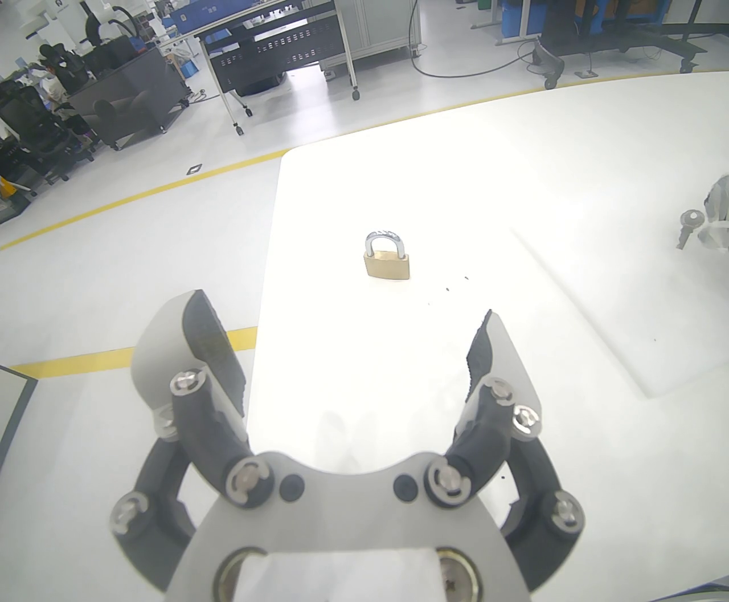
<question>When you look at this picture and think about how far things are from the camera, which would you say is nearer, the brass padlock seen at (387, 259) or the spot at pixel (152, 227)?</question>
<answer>brass padlock seen at (387, 259)</answer>
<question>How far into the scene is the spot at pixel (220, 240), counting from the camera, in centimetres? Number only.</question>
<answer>146.6</answer>
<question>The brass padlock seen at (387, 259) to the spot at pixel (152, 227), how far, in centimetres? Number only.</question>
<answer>199.5</answer>
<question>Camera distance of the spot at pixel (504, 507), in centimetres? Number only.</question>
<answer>15.5</answer>
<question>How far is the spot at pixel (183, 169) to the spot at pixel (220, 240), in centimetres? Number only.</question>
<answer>110.9</answer>
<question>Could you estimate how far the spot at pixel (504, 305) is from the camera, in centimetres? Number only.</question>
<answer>24.6</answer>
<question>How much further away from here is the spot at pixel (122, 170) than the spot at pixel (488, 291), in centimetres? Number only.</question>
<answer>212.8</answer>
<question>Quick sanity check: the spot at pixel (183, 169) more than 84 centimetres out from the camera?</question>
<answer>yes</answer>
